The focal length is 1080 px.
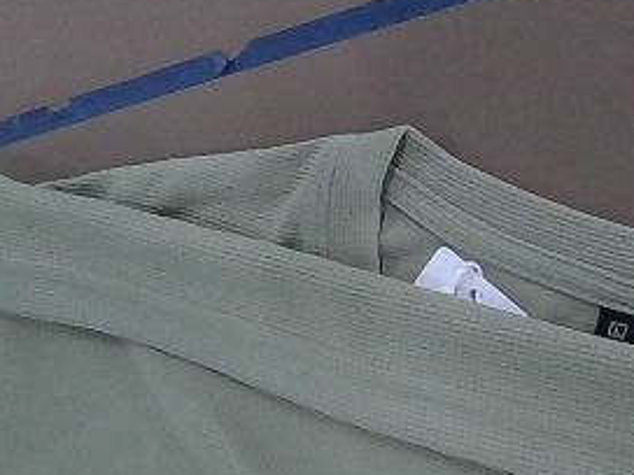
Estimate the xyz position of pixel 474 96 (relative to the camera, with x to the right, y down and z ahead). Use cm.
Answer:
(5.1, -4.6, 34.8)

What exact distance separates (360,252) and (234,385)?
0.216 feet

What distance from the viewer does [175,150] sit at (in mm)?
398

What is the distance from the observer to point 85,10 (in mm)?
422

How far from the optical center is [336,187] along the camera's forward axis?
14.34 inches

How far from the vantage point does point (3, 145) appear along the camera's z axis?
43.7 centimetres

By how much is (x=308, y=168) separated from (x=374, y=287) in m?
0.05

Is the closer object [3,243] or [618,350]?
[618,350]

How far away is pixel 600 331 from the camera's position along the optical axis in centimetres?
32.4

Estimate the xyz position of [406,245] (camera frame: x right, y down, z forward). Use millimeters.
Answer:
(29, 3, 355)

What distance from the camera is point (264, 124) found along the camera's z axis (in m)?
0.38

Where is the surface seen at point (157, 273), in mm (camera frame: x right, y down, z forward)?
(-55, 13, 395)

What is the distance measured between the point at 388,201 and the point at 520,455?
0.308 ft

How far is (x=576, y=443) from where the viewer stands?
12.69 inches

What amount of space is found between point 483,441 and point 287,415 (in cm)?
7.1

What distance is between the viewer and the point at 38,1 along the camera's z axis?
432mm

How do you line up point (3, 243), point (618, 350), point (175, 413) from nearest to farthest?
1. point (618, 350)
2. point (175, 413)
3. point (3, 243)

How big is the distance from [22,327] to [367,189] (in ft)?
0.49

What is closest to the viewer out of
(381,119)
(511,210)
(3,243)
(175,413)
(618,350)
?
(618,350)

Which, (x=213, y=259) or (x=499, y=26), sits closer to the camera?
(x=499, y=26)

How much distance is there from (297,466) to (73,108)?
16.0 centimetres

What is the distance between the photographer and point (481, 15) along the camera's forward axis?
34.8cm

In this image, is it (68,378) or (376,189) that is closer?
(376,189)
